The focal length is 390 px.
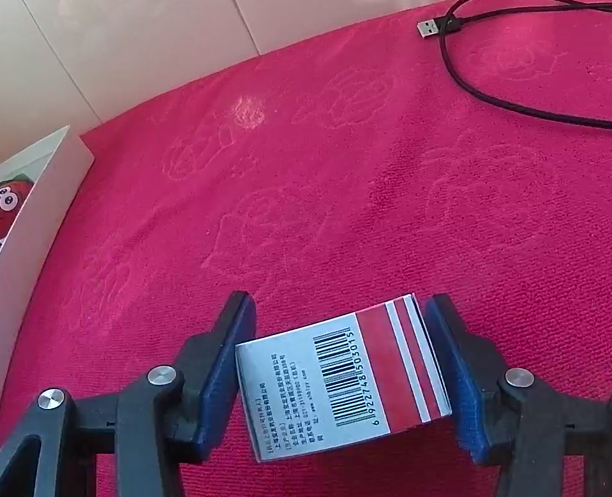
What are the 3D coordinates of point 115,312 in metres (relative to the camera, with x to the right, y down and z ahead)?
(-0.103, 0.036, 0.194)

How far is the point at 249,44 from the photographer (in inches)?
12.31

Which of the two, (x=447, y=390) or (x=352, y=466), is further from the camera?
(x=352, y=466)

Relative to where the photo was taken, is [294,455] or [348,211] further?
[348,211]

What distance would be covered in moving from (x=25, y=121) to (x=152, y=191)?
291mm

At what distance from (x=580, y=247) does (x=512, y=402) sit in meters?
0.08

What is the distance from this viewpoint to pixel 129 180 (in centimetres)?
27.0

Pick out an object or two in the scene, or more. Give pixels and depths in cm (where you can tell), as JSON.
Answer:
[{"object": "small red-and-white barcoded carton", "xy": [344, 378], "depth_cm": 8.9}, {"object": "looped black USB cable", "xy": [599, 97]}]

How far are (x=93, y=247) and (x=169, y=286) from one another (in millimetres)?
91

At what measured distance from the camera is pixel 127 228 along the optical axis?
23.3cm

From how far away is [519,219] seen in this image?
13.6 centimetres

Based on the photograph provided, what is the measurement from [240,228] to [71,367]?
0.409ft

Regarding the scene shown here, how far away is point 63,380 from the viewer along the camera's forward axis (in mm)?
179

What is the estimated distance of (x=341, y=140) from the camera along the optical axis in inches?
8.01

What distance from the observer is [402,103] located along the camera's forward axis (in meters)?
0.20

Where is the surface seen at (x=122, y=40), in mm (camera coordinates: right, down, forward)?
(-178, -189, 304)

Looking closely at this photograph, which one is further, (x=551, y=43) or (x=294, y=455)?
(x=551, y=43)

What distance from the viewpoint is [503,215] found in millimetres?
140
